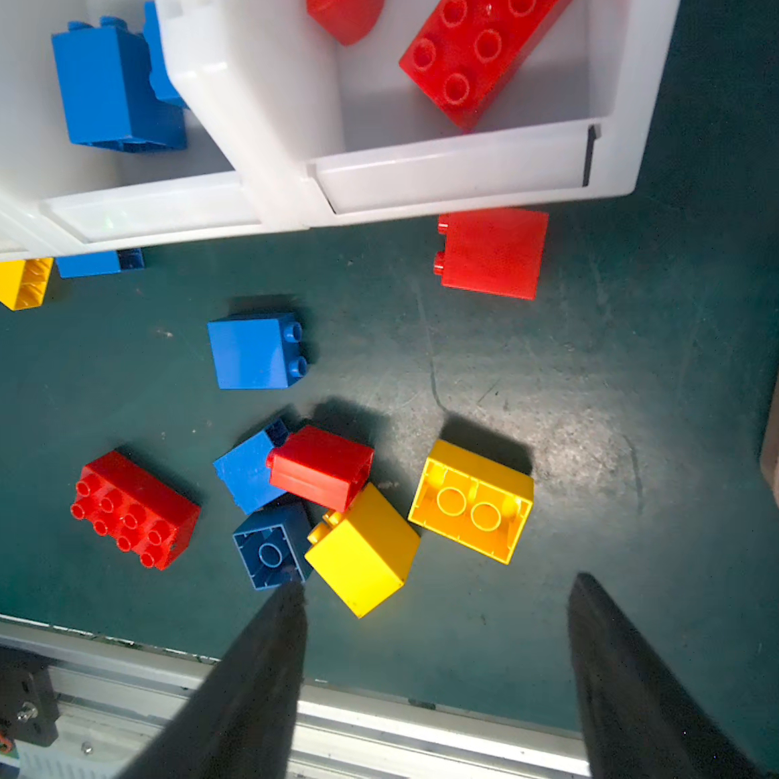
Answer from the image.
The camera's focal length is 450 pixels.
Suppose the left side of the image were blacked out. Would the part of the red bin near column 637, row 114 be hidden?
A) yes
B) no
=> B
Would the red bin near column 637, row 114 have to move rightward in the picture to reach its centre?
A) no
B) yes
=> A
